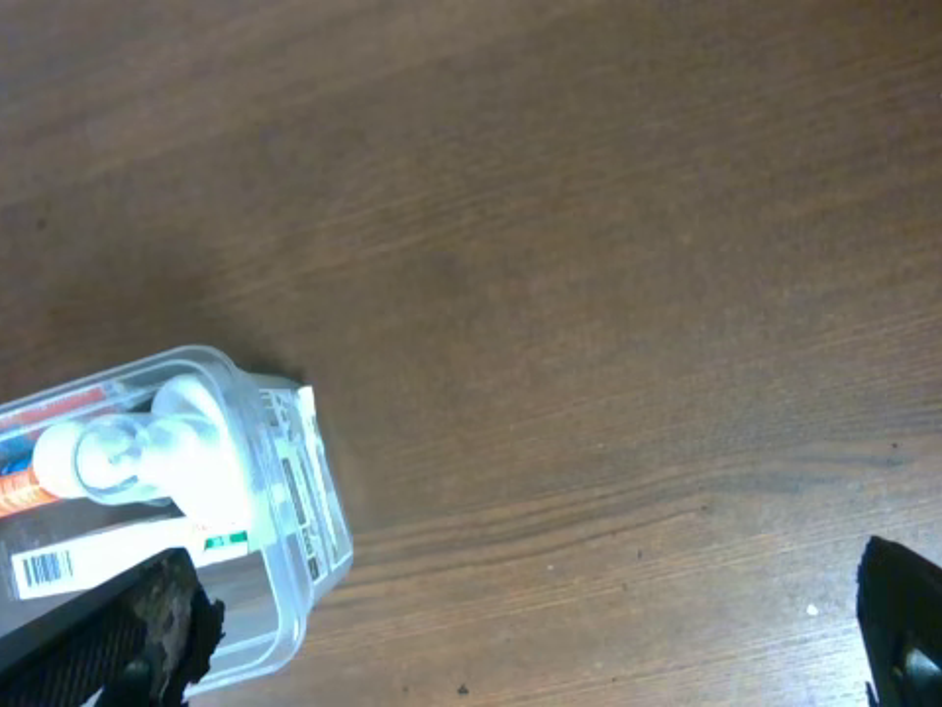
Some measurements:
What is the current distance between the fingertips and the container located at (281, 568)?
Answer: It's 18.5 centimetres.
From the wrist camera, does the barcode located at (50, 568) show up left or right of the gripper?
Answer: Should be left.
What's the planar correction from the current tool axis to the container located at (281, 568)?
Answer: Go 8.8 centimetres to the left and 11.0 centimetres down.
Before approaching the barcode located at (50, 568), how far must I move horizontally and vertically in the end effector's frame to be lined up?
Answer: The sideways and vertical offset from the gripper's axis to the barcode located at (50, 568) is 21.9 centimetres to the left and 14.9 centimetres down.
